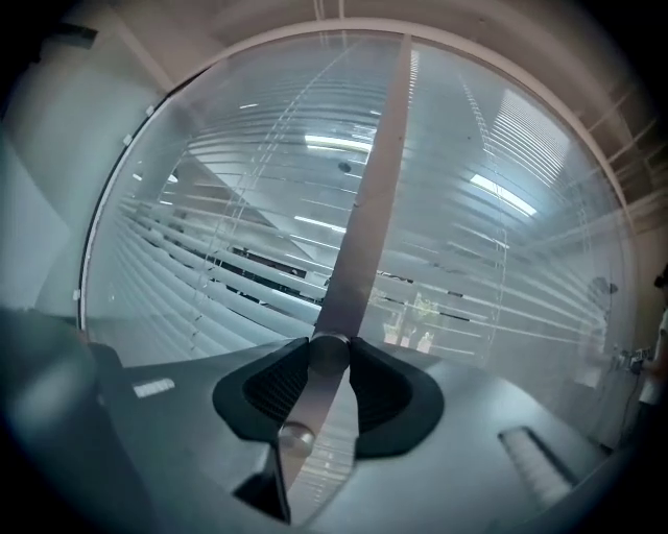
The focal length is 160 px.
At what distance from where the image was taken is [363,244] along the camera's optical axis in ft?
0.360

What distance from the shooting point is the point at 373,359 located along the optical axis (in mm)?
73

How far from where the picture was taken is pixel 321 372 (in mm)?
99

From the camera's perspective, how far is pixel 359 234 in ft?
0.360

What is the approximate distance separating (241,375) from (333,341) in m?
0.062

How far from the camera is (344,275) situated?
0.106 meters

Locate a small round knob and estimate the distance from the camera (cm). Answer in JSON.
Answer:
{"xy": [327, 354], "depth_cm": 9.9}

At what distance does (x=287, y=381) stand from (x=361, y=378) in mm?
44

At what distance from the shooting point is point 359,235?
11.0 centimetres

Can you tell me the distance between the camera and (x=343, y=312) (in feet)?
0.369

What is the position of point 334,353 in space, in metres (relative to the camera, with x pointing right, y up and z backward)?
(0.001, -0.062, -0.099)

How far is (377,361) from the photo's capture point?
0.231 ft

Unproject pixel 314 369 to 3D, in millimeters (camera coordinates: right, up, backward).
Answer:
(-13, -76, -99)
